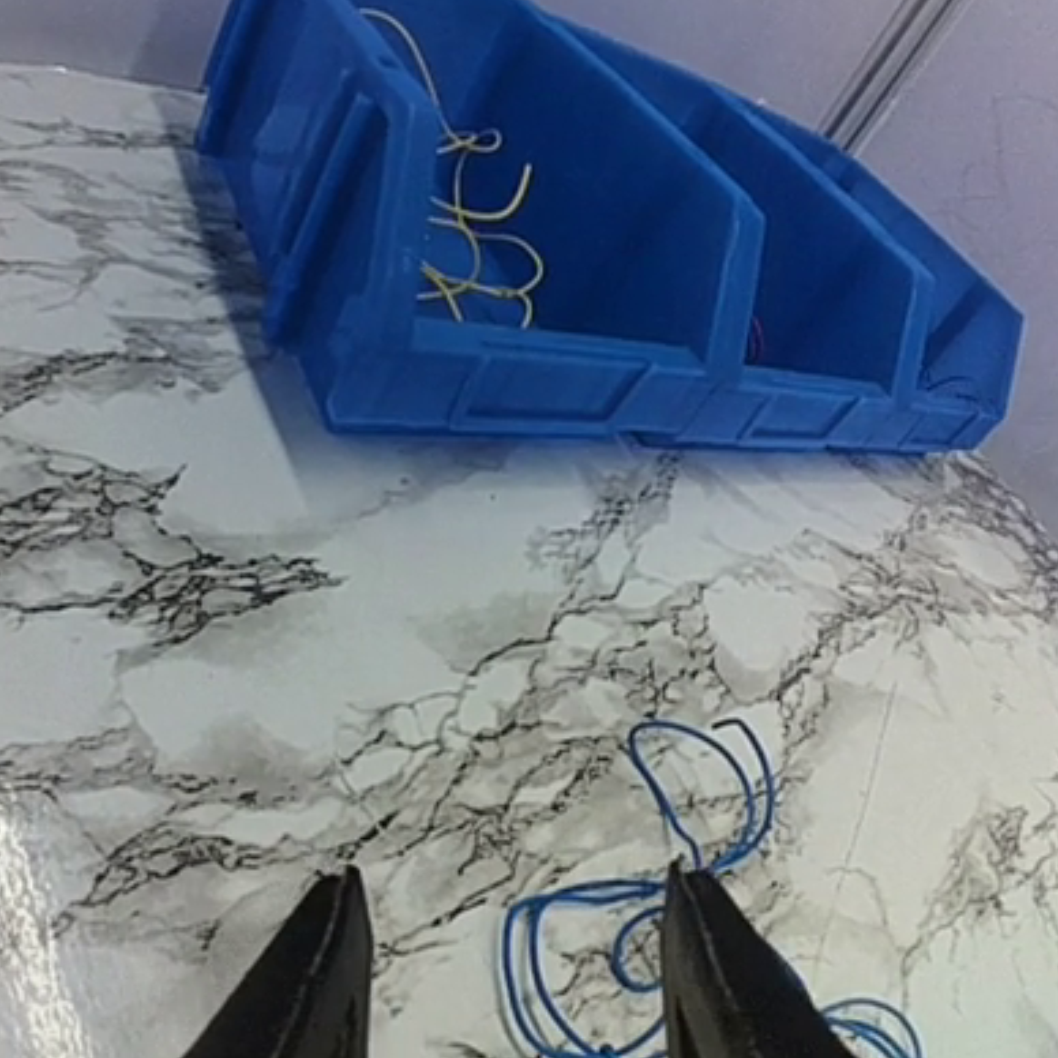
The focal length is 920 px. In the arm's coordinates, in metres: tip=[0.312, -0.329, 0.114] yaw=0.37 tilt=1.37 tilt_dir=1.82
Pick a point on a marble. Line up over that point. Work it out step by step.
Marble: pixel (34, 650)
Spot straight below the gripper: below the picture
Error right in the picture ≈ -0.073 m
Error up in the picture ≈ 0.084 m
Picture right, in the arm's axes = (cos(yaw), sin(yaw)) = (cos(0.37), sin(0.37)) = (0.932, 0.362)
Picture up, in the arm's axes = (-sin(yaw), cos(yaw)) = (-0.362, 0.932)
Move = error right × picture right + error up × picture up = -0.073 × (0.932, 0.362) + 0.084 × (-0.362, 0.932) = (-0.098, 0.052) m
Goal = tip + move = (0.312, -0.329) + (-0.098, 0.052) = (0.214, -0.277) m
Length of the move = √((-0.098)² + 0.052²) = 0.111 m
Lined up before moving (within 0.02 m)? 0.111 ≥ 0.02, so no
